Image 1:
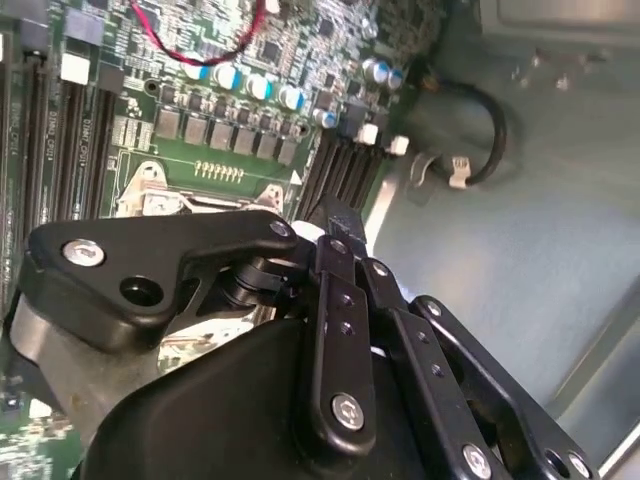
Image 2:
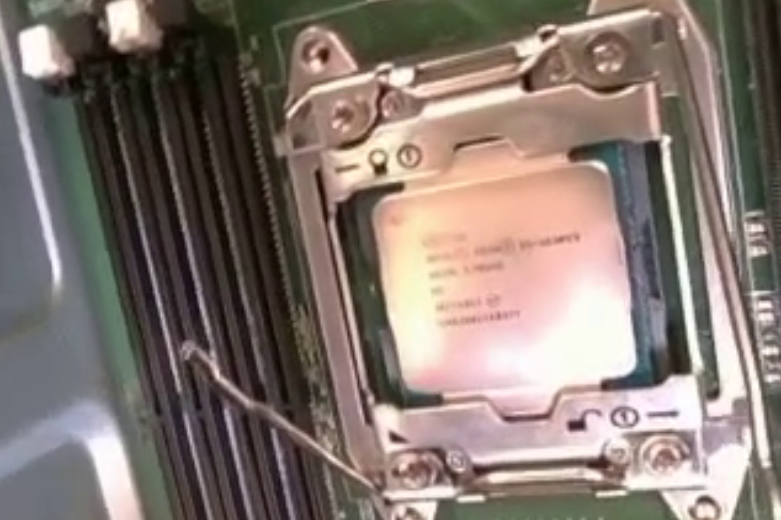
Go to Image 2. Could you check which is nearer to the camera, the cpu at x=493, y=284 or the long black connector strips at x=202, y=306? cpu
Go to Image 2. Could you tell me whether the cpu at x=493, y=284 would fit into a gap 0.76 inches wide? no
